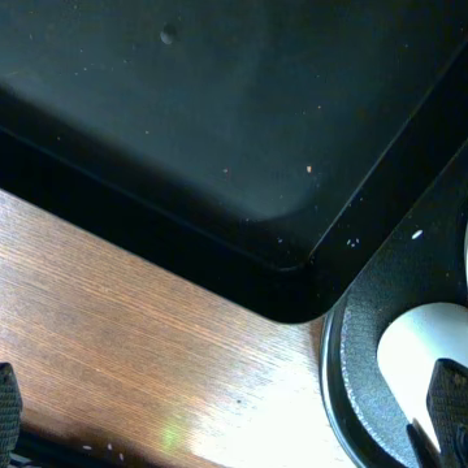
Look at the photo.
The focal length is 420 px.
The shallow black tray at (174, 117): lateral and vertical shift needed to align the TCP? Round it. Answer in a sentence.
Go 3 cm left and 3 cm up.
